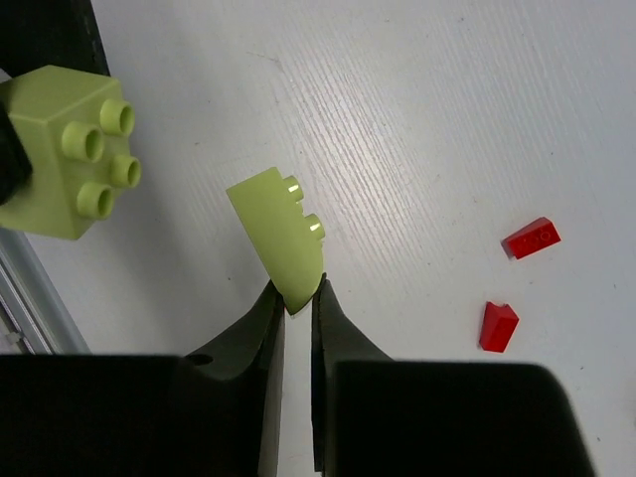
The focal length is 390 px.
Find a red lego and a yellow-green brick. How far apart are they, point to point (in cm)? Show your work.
Red lego: at (500, 318), depth ≈ 27.7 cm
Yellow-green brick: at (72, 118), depth ≈ 8.5 cm
Gap in the image plane ≈ 20.2 cm
Depth gap = 27.7 − 8.5 = 19.2 cm
Distance = √(gap in the image plane² + depth gap²) = √(20.2² + 19.2²) = 27.9 cm
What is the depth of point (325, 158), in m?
0.276
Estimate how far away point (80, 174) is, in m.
0.091
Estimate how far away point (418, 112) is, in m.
0.278
